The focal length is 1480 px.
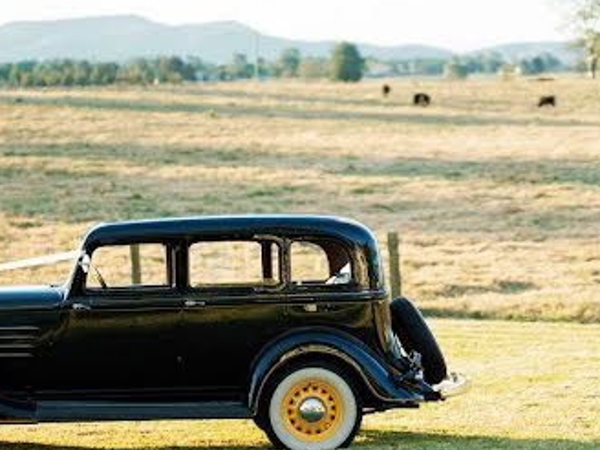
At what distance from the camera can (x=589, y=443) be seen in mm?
12985

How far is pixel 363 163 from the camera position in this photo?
5704 centimetres

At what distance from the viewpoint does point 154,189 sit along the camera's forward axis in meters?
49.0

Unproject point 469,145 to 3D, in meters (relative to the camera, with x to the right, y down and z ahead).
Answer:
(7.32, -3.43, 63.72)

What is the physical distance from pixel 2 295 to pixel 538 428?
5.01 metres

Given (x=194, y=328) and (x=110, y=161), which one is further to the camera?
(x=110, y=161)

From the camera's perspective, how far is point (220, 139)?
2665 inches

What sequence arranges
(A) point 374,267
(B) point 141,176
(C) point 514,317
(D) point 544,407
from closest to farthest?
(A) point 374,267, (D) point 544,407, (C) point 514,317, (B) point 141,176

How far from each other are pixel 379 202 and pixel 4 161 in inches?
724

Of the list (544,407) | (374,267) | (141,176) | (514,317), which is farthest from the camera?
(141,176)

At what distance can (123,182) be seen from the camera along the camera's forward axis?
2017 inches

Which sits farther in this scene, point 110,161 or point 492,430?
point 110,161

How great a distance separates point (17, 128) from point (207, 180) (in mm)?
23101

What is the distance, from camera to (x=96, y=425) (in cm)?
1470

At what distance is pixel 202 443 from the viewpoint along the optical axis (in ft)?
44.4

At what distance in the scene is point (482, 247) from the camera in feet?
114

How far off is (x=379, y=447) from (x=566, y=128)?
61350 millimetres

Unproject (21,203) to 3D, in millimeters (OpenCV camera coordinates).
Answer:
(-8512, -678, 46344)

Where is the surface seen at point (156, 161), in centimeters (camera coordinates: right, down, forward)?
(-555, -247, 5813)

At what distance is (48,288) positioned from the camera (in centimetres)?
1343

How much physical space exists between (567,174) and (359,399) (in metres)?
39.3

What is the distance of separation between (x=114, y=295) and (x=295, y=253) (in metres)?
1.56

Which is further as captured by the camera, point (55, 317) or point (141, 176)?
point (141, 176)
